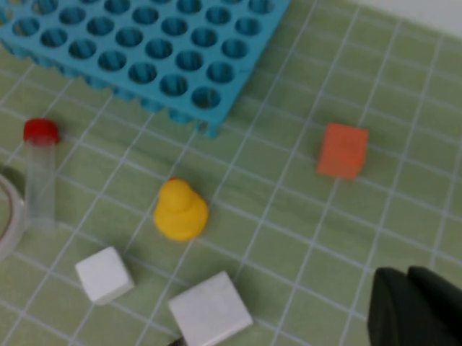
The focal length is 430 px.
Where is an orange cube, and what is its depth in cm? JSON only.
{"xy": [342, 158], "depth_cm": 39.5}
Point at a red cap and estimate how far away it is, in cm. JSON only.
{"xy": [37, 129], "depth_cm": 41.5}
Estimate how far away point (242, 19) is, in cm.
45.4
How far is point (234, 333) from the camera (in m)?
0.336
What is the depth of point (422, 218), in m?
0.404
